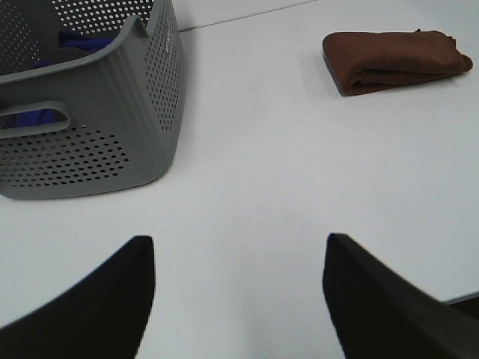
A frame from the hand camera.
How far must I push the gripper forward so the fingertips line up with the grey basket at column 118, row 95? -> 25.8 cm ahead.
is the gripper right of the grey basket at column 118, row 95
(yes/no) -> Yes.
